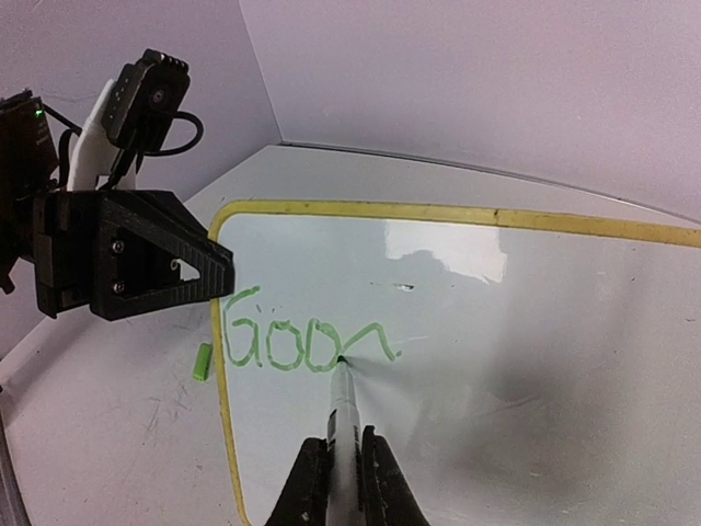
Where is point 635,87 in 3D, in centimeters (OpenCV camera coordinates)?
(36.4, -21.5, 33.4)

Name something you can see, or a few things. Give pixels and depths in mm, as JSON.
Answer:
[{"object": "marker", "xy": [343, 406], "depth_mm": 112}, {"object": "board", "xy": [526, 362], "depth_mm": 114}]

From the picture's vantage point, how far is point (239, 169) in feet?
2.419

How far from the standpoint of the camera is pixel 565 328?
0.348 ft

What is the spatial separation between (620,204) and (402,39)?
396 mm

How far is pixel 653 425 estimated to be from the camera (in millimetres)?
93

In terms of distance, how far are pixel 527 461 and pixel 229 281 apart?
0.476 ft

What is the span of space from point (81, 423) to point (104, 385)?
54 millimetres

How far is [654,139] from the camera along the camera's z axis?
35.3 centimetres

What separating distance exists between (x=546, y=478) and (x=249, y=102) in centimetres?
82.7

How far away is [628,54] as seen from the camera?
0.316 m

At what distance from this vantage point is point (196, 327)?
0.403 metres

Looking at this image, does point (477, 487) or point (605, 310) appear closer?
point (605, 310)

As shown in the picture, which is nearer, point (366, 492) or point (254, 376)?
point (366, 492)

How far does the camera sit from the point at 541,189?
0.455m

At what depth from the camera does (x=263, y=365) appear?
0.164m

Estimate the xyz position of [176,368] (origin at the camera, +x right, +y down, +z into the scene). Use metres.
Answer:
(-0.171, 0.112, 0.360)

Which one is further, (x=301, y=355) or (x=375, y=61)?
(x=375, y=61)
